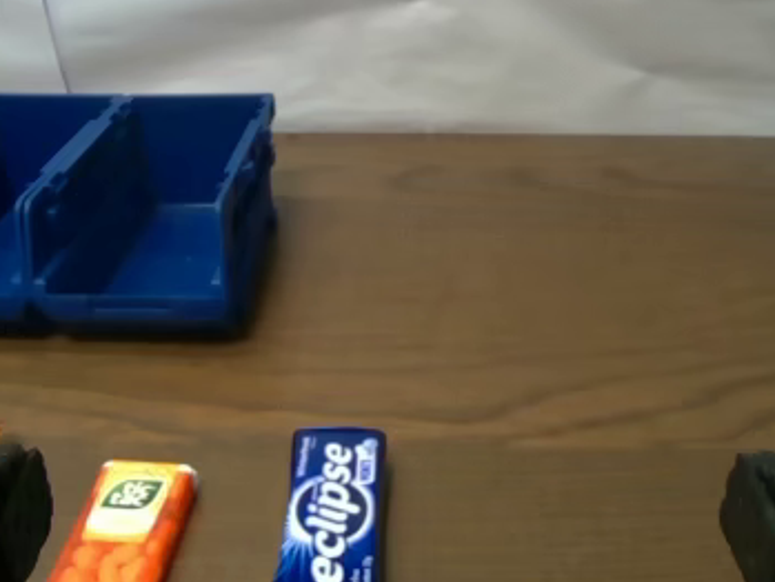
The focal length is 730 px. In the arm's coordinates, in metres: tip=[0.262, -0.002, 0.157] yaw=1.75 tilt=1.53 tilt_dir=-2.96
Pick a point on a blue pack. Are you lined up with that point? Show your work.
Blue pack: pixel (331, 523)
Spot straight below the gripper: below the image
Gap right in the image ≈ -0.025 m
Gap up in the image ≈ 0.097 m
Image right, in the arm's axes = (cos(yaw), sin(yaw)) = (cos(1.75), sin(1.75)) = (-0.178, 0.984)
Image up, in the arm's axes = (-sin(yaw), cos(yaw)) = (-0.984, -0.178)
Move = gap right · image right + gap up · image up = -0.025 · (-0.178, 0.984) + 0.097 · (-0.984, -0.178) = (-0.091, -0.042) m
Target = tip + move = (0.262, -0.002) + (-0.091, -0.042) = (0.171, -0.044) m
Length of the move = √((-0.091)² + (-0.042)²) = 0.100 m
Lined up (within 0.02 m)? 0.100 ≥ 0.02, so no
